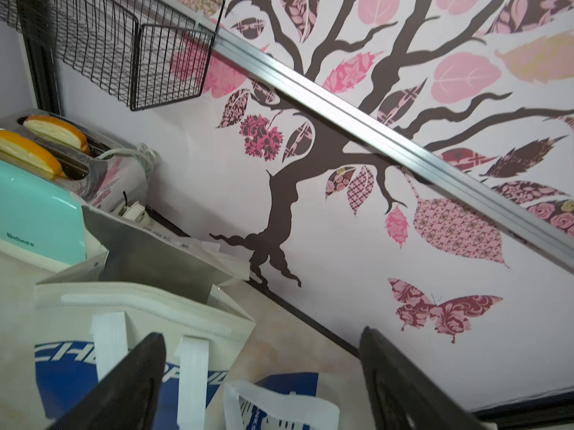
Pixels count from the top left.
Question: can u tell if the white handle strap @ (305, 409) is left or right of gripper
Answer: Right

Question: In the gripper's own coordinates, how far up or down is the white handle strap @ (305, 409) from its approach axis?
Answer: Down by 0.201 metres

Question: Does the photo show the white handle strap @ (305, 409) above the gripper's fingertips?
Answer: No

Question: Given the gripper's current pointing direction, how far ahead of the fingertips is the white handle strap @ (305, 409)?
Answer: Approx. 0.074 metres

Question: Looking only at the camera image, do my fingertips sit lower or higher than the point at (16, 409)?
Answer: Higher

